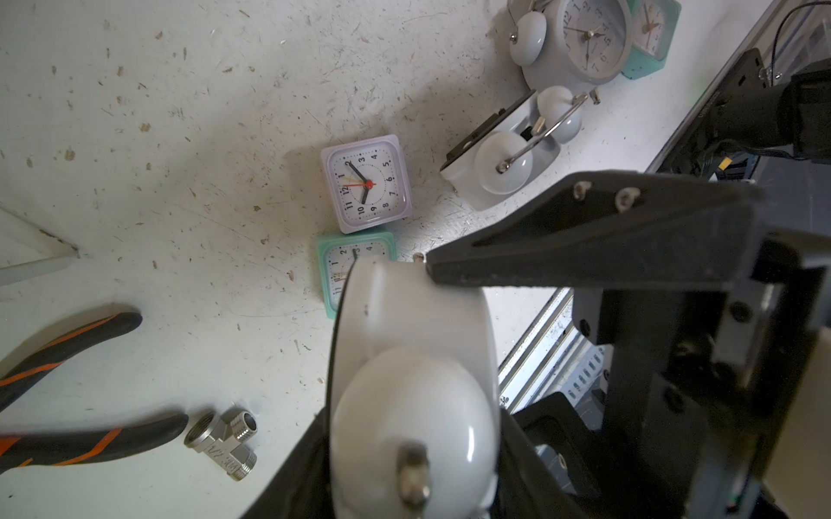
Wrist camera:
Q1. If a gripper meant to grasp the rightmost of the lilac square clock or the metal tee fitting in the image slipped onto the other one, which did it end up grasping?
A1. The metal tee fitting.

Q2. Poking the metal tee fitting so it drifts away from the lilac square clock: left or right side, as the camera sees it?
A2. Right.

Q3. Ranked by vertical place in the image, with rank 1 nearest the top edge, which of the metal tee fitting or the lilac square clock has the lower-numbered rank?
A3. The lilac square clock.

